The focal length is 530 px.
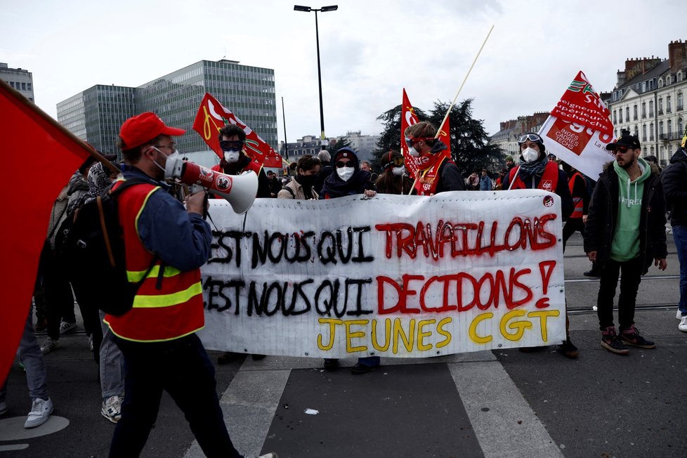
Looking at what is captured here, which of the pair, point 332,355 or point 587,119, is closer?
point 332,355

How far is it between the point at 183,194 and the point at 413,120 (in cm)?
708

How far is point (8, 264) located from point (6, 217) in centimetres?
19

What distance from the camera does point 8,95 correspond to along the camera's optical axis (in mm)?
2143

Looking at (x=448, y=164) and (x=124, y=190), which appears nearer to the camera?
(x=124, y=190)

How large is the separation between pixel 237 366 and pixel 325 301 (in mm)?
1045

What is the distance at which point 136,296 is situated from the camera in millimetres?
2334

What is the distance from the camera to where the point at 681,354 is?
171 inches

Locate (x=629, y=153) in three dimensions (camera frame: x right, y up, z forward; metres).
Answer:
(2.41, 0.64, 4.50)

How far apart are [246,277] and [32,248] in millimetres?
2228

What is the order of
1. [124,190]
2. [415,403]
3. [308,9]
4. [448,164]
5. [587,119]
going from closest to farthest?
[124,190]
[415,403]
[448,164]
[587,119]
[308,9]

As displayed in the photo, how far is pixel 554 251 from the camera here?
4.30 metres

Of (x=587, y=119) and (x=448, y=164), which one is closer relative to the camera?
(x=448, y=164)

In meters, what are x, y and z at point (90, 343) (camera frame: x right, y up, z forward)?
(-2.50, -1.14, 5.27)

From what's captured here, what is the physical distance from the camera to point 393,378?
415 cm

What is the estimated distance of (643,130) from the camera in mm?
77688

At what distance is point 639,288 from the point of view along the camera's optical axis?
662 cm

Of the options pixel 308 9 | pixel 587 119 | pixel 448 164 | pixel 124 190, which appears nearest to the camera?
pixel 124 190

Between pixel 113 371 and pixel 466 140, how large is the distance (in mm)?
39070

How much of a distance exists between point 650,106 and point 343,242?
8471 cm

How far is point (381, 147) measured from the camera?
41969 mm

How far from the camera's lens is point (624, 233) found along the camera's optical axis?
4562 mm

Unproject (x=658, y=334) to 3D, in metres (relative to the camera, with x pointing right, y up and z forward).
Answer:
(2.87, -0.96, 4.86)
